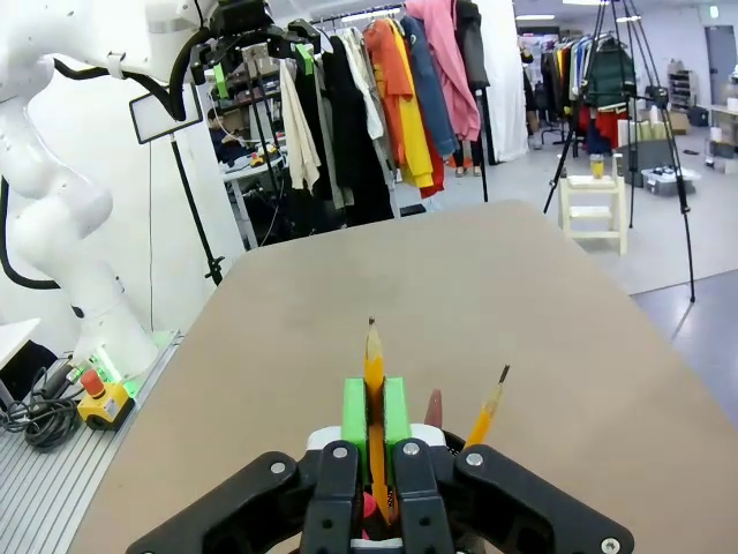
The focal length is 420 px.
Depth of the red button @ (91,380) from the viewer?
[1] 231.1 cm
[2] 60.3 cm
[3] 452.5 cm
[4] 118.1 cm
[2] 60.3 cm
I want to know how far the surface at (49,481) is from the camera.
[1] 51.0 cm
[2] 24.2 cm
[1] 51.0 cm
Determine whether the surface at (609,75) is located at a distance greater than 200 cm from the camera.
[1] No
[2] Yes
[2] Yes
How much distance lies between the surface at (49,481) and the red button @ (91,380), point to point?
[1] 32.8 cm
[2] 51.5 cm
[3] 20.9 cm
[3] 20.9 cm
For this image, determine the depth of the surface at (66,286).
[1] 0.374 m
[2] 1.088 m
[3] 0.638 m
[3] 0.638 m
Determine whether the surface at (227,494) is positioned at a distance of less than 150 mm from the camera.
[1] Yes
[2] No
[1] Yes
